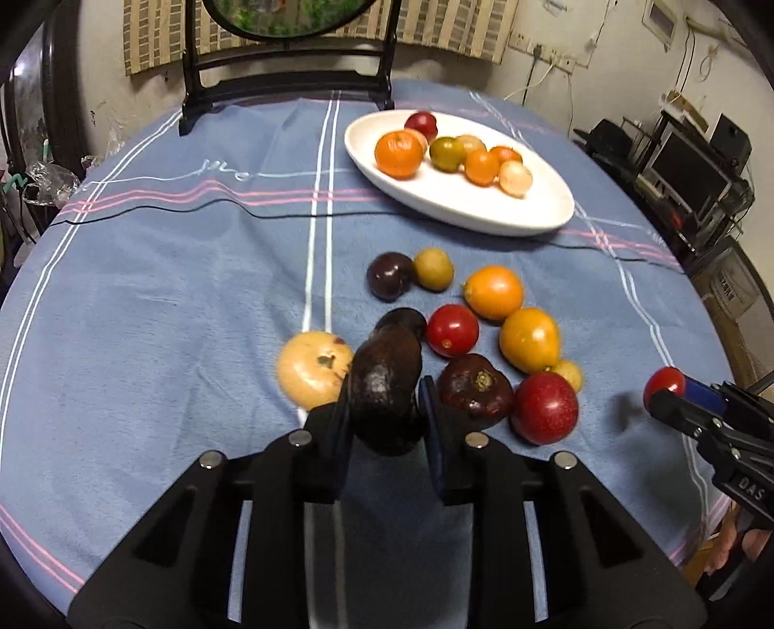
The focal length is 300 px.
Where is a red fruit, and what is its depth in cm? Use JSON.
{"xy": [544, 415], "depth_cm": 12.5}
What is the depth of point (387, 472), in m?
0.13
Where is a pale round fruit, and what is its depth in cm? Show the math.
Location: (434, 267)
Endpoints: (430, 248), (439, 291)
Size in the image = sqrt((439 - 430)**2 + (291 - 248)**2) = 44 px
Actual size ~ 2.9 cm
Depth = focal length * actual size / size in the image = 300 * 2.9 / 44 = 19.8 cm
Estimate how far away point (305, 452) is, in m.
0.07
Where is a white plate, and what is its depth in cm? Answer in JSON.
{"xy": [549, 213], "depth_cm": 26.5}
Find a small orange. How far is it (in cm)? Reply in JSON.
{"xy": [399, 154], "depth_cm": 24.2}
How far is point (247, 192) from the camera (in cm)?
24.0
